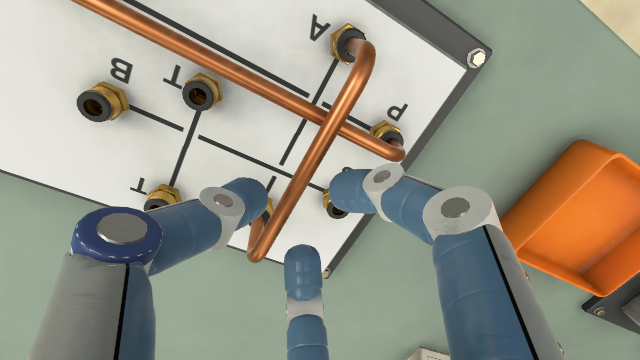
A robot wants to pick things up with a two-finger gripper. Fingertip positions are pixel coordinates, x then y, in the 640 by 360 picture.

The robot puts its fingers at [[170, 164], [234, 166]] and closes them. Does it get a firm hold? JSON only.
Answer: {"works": false, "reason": "misses"}

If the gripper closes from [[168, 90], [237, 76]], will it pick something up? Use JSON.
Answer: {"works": true}

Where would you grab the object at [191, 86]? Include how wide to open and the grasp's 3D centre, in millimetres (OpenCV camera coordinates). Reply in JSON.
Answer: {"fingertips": [[179, 57], [230, 119]], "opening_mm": 41, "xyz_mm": [-64, -51, 166]}

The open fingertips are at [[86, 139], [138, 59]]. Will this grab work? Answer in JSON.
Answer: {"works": true}

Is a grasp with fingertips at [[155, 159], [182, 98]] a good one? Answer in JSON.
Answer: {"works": false, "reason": "misses"}

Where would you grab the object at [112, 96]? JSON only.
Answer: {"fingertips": [[82, 63], [134, 134]]}

